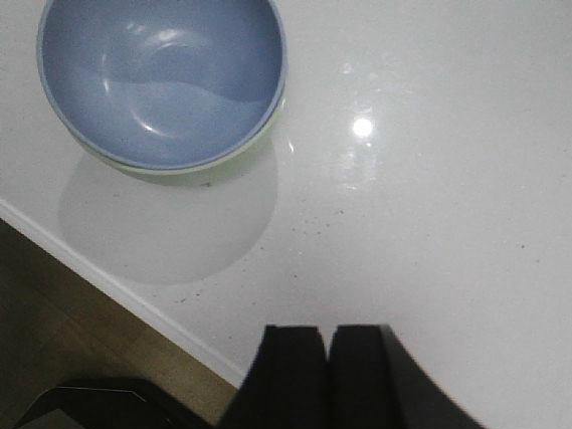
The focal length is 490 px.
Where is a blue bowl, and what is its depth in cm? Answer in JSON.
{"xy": [162, 84], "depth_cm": 33.9}
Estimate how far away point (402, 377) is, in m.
0.091
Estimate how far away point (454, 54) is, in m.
0.377
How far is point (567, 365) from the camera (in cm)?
29.6
